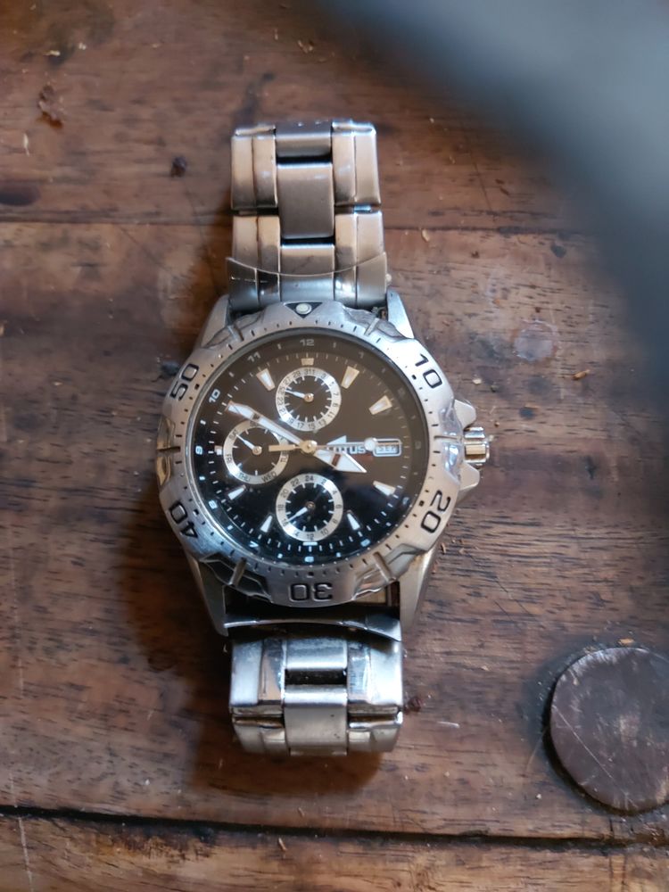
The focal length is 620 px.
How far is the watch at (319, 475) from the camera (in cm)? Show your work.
Endpoints: (377, 144), (229, 713)
Actual size ~ 9.3 cm
Size in the image = sqrt((377 - 229)**2 + (713 - 144)**2) = 588 px
Distance from the camera = focal length * actual size / size in the image = 620 * 9.3 / 588 = 9.8 cm
